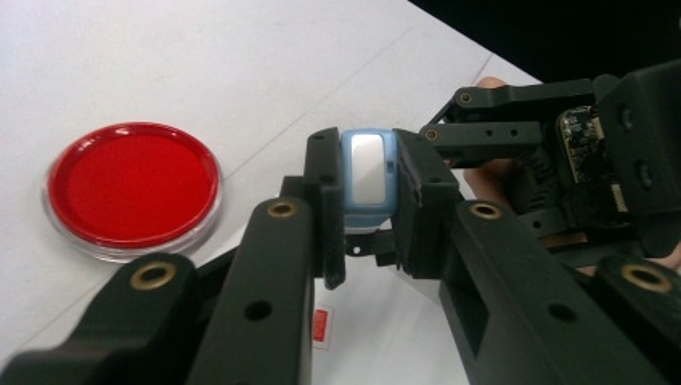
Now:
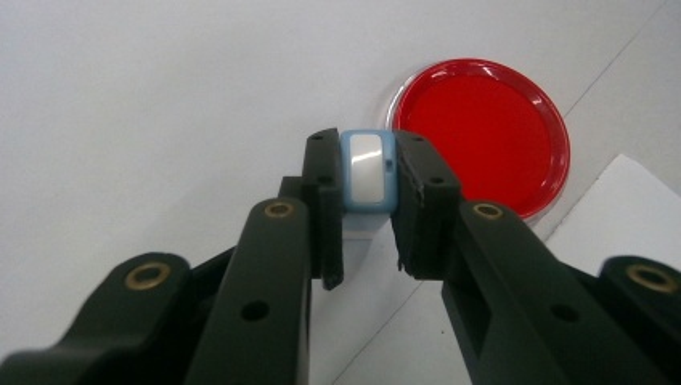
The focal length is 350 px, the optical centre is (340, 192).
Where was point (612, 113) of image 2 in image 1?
[280, 164]
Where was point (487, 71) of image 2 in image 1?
[159, 132]
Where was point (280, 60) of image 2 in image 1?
out of view
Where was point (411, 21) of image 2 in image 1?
[114, 98]
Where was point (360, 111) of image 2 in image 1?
[39, 165]
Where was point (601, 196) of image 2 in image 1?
hidden
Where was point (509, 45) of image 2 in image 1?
[202, 117]
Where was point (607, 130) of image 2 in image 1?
[274, 176]
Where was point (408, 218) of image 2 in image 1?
on the gripper
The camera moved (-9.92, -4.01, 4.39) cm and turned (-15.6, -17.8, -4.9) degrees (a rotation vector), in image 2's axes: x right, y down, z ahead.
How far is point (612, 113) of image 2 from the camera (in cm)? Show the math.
Same point in image 1: (280, 164)
Lens distortion: small
Corrected for the turn = (280, 164) rotated by (15.6, 17.8, 4.9) degrees = (397, 62)
Disparity in x = 397 - 612 = -215 px
Pixels from centre = 397 - 340 = 57 px
Depth = (focal length * move right - pixels from centre * move ahead) / disparity = (350 * (-9.92) - 57 * 4.39) / (-215) = (-3472 - 250.23) / (-215) = -3722.23 / (-215) = 17.3 cm
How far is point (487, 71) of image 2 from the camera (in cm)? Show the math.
Same point in image 1: (159, 132)
Lens distortion: small
Corrected for the turn = (159, 132) rotated by (15.6, 17.8, 4.9) degrees = (281, 27)
Disparity in x = 281 - 487 = -206 px
Pixels from centre = 281 - 340 = -59 px
Depth = (focal length * move right - pixels from centre * move ahead) / disparity = (350 * (-9.92) - (-59) * 4.39) / (-206) = (-3472 - (-259.01)) / (-206) = -3212.99 / (-206) = 15.6 cm
